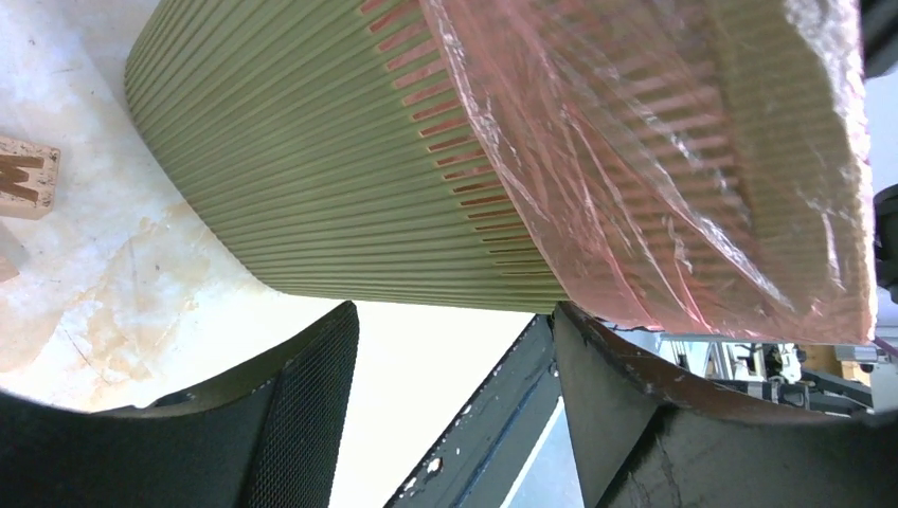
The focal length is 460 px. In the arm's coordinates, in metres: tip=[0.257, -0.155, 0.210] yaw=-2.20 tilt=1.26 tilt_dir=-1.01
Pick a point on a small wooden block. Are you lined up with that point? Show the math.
Small wooden block: at (27, 180)
Where the gripper would land if it went straight down: (212, 331)
Offset right in the image ≈ -0.097 m
Offset up in the image ≈ 0.060 m
Image right, in the arm's axes = (cos(yaw), sin(yaw)) = (cos(-2.20), sin(-2.20)) = (-0.589, -0.808)
Image up, in the arm's axes = (-sin(yaw), cos(yaw)) = (0.808, -0.589)
Move = offset right × image right + offset up × image up = -0.097 × (-0.589, -0.808) + 0.060 × (0.808, -0.589) = (0.106, 0.043) m
Goal = tip + move = (0.257, -0.155) + (0.106, 0.043) = (0.363, -0.112) m
Length of the move = √(0.106² + 0.043²) = 0.114 m
Lined up (within 0.02 m)? 0.114 ≥ 0.02, so no
